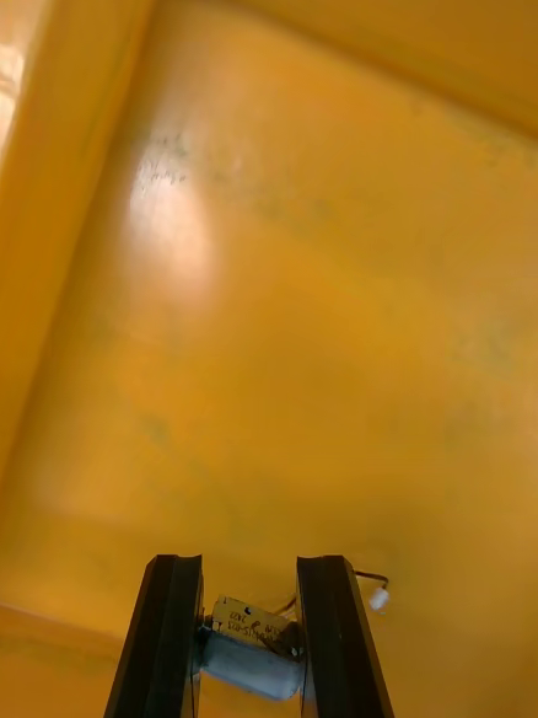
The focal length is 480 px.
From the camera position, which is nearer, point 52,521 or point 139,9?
point 139,9

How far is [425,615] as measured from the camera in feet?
0.754

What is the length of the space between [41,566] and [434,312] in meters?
0.203

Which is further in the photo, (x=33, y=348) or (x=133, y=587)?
(x=133, y=587)

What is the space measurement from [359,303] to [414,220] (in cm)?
4.1

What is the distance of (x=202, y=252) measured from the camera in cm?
19.4

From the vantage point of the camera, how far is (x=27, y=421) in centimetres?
19.9

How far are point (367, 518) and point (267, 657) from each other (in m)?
0.138

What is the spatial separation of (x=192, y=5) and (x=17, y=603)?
25.9 centimetres

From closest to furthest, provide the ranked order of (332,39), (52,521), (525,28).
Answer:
(525,28), (332,39), (52,521)

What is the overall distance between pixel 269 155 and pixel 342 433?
120 millimetres

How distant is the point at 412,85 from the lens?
189 mm

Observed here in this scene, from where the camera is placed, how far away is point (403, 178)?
0.644 feet

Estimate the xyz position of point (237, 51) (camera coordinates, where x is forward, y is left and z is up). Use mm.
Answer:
(183, 12, 120)

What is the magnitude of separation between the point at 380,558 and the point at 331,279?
0.128 metres

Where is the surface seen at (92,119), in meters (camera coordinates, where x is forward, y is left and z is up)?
(0.168, 0.063, 0.086)

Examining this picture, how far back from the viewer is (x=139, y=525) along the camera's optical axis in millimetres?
210

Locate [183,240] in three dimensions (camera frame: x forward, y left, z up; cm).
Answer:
(19.3, 3.4, 4.8)

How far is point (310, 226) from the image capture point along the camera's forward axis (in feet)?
0.645

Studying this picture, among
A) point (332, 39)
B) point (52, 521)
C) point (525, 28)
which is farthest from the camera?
point (52, 521)

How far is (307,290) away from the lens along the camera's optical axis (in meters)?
0.201

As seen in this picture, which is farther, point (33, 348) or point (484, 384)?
point (484, 384)

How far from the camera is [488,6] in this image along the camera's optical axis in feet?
0.492
